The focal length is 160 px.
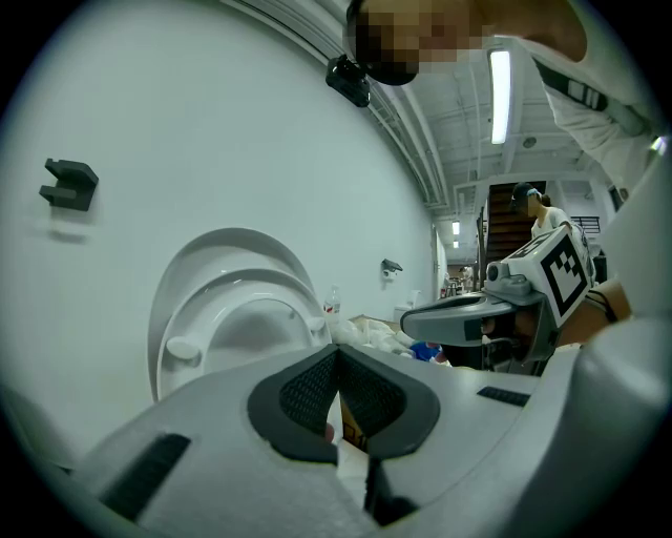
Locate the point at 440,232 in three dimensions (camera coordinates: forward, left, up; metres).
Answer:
(3.961, -2.963, 0.954)

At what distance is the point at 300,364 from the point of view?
7.7 cm

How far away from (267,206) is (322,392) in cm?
61.9

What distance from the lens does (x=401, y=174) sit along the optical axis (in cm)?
189.2

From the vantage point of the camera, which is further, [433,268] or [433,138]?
[433,268]

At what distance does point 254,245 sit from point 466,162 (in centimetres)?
342.4

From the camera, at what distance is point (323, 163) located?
0.791 meters

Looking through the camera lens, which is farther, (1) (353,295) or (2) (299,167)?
(1) (353,295)

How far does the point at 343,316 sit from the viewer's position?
2.895 ft

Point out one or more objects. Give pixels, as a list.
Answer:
- seat ring [200, 327]

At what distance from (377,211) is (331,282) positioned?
0.782 m

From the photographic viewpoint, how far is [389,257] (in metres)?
1.394

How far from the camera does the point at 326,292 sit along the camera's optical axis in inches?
30.04

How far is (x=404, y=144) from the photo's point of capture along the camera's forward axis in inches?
66.99

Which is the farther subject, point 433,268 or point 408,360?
point 433,268

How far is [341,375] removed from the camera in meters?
0.094

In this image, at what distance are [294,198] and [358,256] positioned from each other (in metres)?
0.538

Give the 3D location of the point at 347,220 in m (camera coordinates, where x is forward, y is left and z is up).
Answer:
(0.927, -0.071, 0.278)
